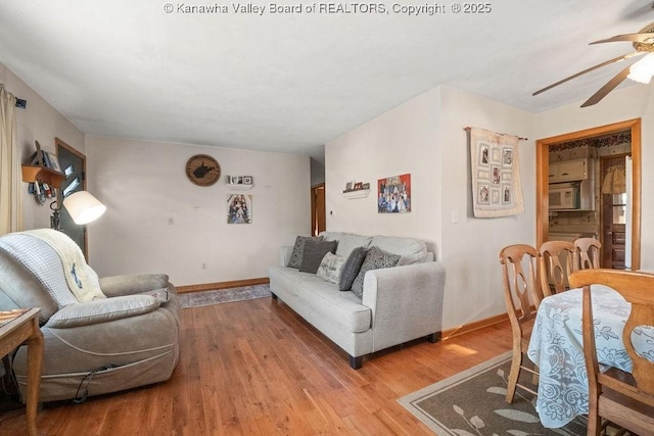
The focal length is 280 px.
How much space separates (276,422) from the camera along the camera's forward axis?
1565 mm

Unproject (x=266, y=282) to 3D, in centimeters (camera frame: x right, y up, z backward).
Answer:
(-107, -114, -494)

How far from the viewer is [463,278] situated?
2697mm

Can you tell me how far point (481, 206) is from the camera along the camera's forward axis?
2748mm

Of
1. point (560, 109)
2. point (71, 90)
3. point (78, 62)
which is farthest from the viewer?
point (560, 109)

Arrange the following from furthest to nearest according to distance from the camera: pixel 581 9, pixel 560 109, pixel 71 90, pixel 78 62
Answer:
pixel 560 109 > pixel 71 90 > pixel 78 62 > pixel 581 9

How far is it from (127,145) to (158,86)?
2208 mm

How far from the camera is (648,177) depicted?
8.37 ft

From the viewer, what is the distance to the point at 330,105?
2.96m

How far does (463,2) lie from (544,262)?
1.62m

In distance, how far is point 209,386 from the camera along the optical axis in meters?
1.91

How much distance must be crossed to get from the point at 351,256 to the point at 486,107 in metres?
2.05

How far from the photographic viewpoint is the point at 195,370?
6.95ft

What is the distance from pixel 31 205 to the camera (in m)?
2.38

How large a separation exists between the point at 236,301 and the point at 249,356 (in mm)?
1634

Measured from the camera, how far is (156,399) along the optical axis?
5.80 feet

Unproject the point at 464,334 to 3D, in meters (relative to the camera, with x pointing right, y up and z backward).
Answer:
(1.32, -1.12, -2.69)

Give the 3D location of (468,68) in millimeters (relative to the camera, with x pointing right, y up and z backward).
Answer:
(1127, 1188, -2227)

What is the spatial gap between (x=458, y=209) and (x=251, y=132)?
2808 mm

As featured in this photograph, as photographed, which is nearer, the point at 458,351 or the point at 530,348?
the point at 530,348

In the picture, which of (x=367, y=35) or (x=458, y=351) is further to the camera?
(x=458, y=351)

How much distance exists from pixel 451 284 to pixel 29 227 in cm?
369

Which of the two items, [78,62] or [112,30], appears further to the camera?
[78,62]
